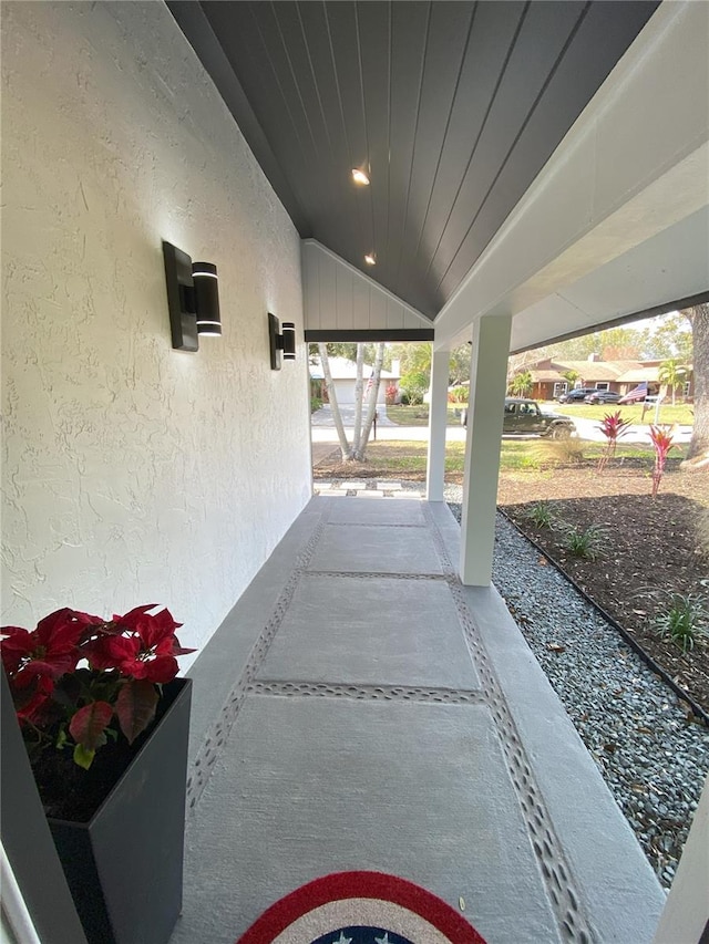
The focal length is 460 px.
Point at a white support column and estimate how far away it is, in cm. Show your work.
Position in the image: (483, 446)
Edges: (474, 585), (492, 318)
Apparent span = sqrt((492 - 474)**2 + (585 - 318)**2) = 268 px
True span ~ 238.0 cm
Depth = focal length * true span / apparent span = 460 * 238.0 / 268 = 408.5 cm
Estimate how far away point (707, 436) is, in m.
4.019
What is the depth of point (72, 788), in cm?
173.8
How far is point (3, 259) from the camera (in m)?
1.981
